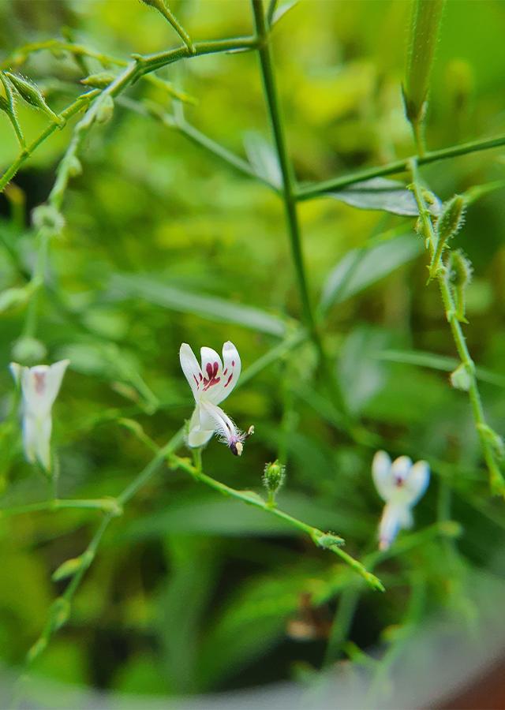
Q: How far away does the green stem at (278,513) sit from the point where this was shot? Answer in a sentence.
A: The green stem at (278,513) sits about 6.0 centimeters away.
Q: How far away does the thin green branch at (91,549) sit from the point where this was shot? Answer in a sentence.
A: The thin green branch at (91,549) sits about 7.2 centimeters away.
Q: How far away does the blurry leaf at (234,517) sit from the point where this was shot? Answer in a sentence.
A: The blurry leaf at (234,517) sits about 11.3 centimeters away.
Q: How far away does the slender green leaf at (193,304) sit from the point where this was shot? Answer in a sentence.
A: The slender green leaf at (193,304) sits about 10.8 centimeters away.
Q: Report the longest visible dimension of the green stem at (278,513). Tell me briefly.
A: around 2.4 centimeters
